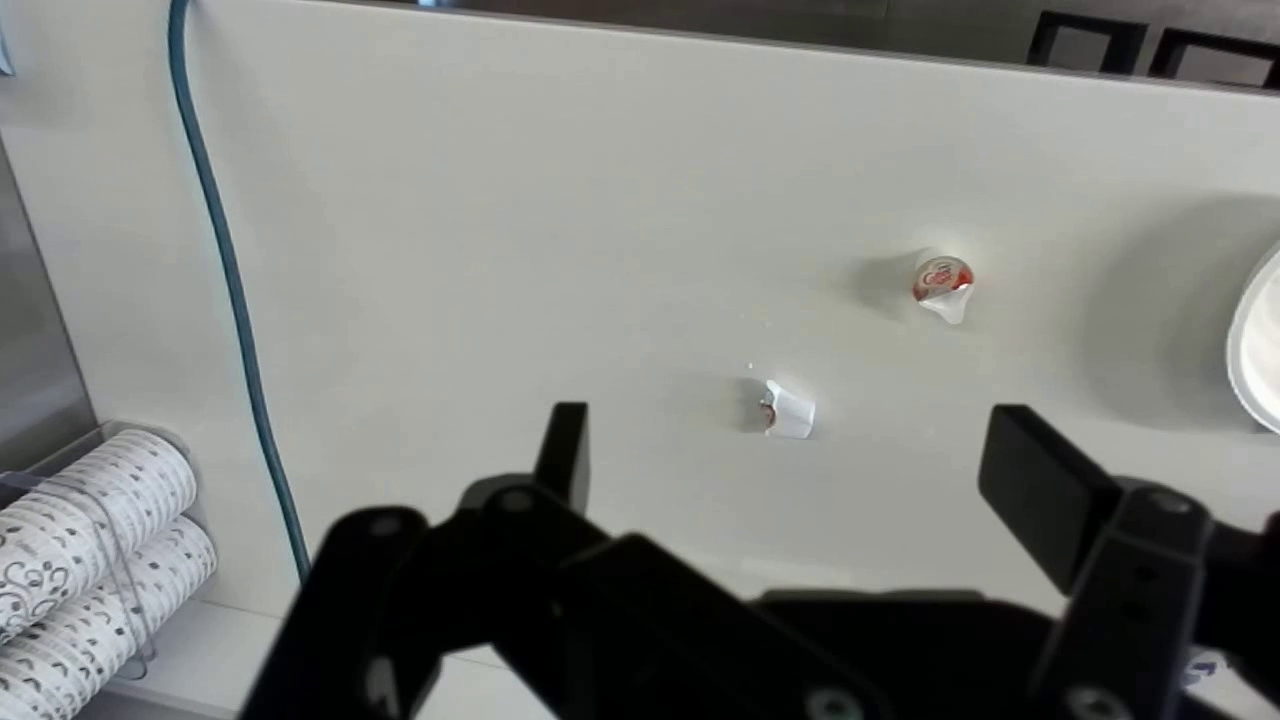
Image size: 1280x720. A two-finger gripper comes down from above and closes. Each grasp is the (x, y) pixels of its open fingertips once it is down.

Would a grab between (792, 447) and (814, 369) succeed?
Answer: Yes

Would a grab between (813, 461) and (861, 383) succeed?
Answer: No

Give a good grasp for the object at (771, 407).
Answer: [[746, 400], [828, 407]]

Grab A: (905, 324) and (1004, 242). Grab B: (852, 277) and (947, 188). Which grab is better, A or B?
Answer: A

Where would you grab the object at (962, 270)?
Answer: [[913, 307], [977, 243]]

